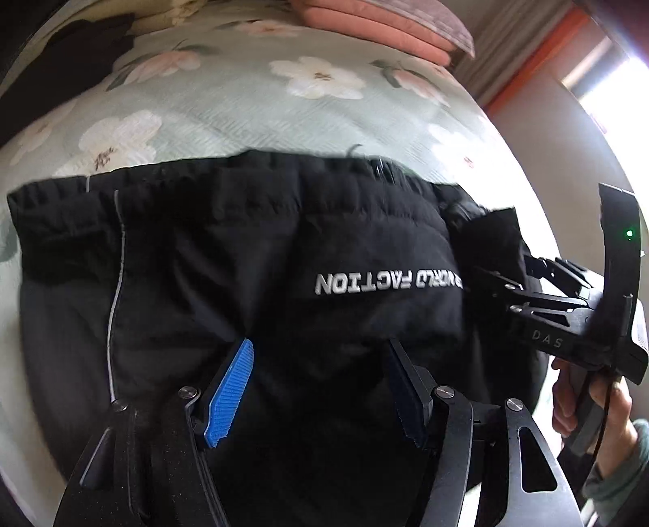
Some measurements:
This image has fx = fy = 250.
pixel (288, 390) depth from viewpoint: 0.113 meters
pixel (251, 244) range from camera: 0.127 meters
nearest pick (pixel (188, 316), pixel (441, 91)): Pixel (188, 316)
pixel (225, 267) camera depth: 0.121 meters
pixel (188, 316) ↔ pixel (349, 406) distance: 0.092 meters
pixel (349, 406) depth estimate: 0.110 meters
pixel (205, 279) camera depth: 0.119 meters
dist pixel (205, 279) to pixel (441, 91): 0.814 meters
